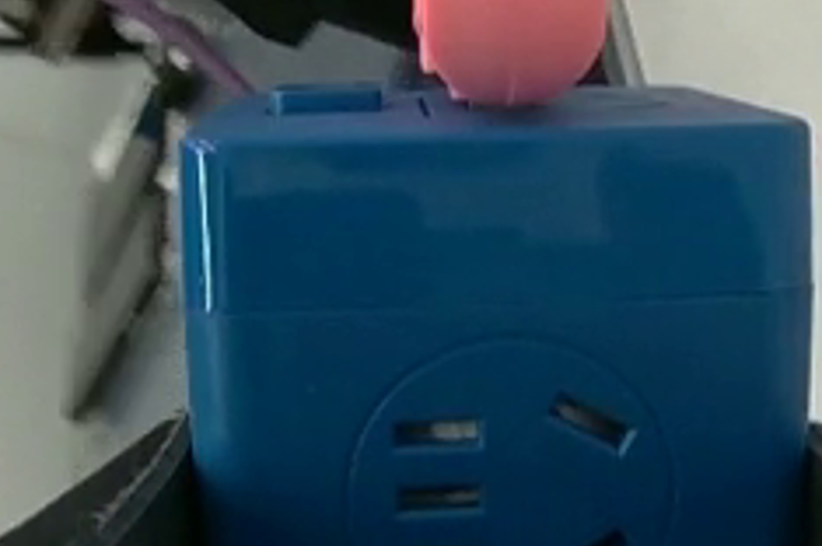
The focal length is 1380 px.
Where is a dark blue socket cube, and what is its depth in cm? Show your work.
Pixel: (505, 344)
Opposite edges: (193, 416), (804, 397)
Apparent span = √((804 − 193)² + (416 − 397)²) = 611 px
Actual span ≈ 5.7 cm
Distance from the camera = focal length × actual span / apparent span = 1380 × 5.7 / 611 = 12.9 cm
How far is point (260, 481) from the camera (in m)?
0.127
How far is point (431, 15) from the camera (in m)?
0.123
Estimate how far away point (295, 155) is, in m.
0.122
